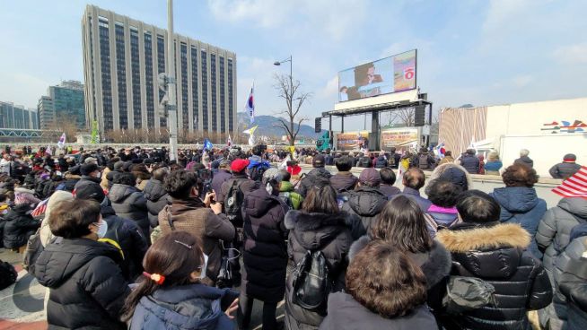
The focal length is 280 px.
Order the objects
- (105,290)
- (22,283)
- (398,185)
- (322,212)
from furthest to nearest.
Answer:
(398,185) > (22,283) > (322,212) > (105,290)

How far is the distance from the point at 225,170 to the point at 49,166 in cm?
1031

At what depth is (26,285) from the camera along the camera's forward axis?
4.16 metres

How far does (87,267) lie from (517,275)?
2.73 metres

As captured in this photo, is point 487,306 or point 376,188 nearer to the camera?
point 487,306

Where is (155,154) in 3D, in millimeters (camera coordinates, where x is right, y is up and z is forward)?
(-8503, 637, 17344)

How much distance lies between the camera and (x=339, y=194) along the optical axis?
422 cm

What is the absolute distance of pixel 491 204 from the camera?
2.02m

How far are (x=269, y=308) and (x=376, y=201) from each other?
1.64 m

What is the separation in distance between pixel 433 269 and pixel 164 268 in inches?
59.2

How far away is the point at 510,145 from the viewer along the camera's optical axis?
12.8m

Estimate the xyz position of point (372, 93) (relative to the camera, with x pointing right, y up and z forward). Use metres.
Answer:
(9.07, 8.24, 32.47)

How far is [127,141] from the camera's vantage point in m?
75.9

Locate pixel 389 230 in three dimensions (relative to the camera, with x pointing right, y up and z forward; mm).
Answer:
(637, -436, 1856)

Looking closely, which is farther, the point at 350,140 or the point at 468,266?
the point at 350,140

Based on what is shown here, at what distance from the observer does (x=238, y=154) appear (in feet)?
28.3

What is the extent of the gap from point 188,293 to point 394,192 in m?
3.62

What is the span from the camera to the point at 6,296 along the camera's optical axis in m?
3.87

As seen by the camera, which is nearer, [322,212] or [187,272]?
[187,272]

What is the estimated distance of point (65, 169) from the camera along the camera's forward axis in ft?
34.6

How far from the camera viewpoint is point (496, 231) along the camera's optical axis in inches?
70.3

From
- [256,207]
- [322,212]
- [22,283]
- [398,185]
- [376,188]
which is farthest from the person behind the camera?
[398,185]

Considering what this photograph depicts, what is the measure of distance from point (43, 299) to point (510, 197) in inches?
239
